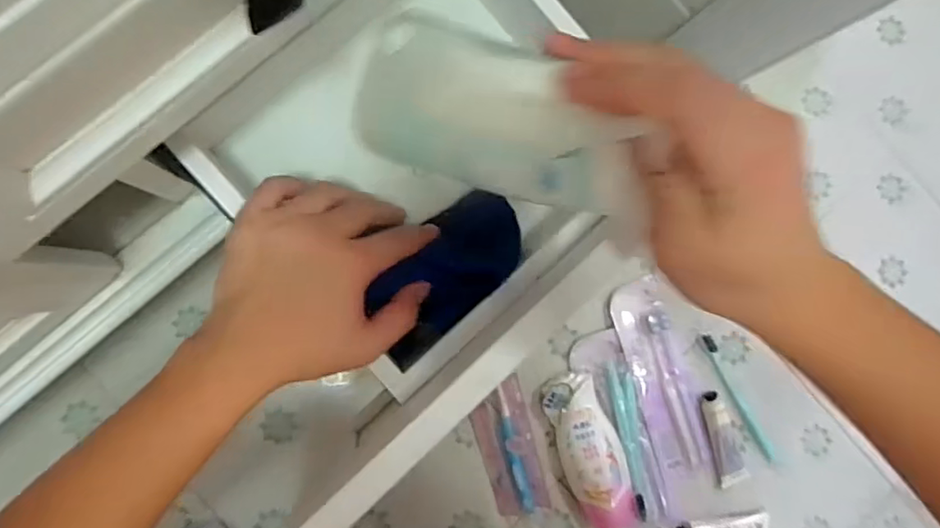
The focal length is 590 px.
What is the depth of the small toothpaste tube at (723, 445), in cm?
69.7
